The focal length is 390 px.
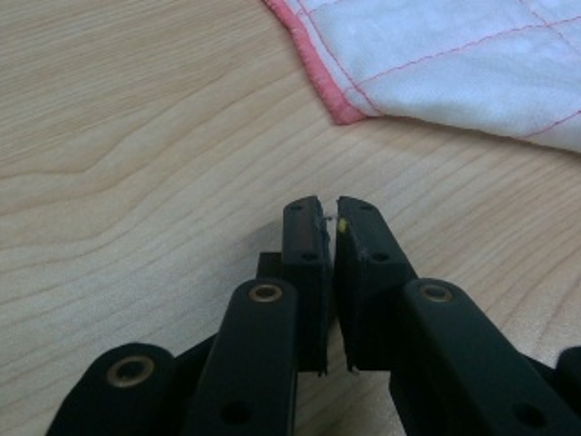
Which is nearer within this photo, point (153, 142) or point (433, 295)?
point (433, 295)

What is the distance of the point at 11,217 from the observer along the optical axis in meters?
0.118

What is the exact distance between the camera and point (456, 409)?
0.051m

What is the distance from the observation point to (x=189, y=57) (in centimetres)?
14.8

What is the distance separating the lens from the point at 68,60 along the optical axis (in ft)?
0.485

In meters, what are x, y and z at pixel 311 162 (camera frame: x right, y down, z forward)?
(0.007, -0.018, 0.126)

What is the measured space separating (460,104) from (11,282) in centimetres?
14.4

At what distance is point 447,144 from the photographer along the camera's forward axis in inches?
5.04

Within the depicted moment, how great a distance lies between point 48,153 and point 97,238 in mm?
39

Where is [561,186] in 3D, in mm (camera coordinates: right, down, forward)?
(83, -10, 120)

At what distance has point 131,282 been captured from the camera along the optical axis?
0.356 ft

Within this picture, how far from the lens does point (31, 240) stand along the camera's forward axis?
115 mm

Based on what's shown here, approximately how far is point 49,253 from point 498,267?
0.127 metres

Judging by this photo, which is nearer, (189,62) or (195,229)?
(195,229)

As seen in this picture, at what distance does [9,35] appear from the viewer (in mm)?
155

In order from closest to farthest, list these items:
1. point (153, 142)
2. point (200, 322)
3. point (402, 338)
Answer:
point (402, 338)
point (200, 322)
point (153, 142)

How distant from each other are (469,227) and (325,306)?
0.060 meters
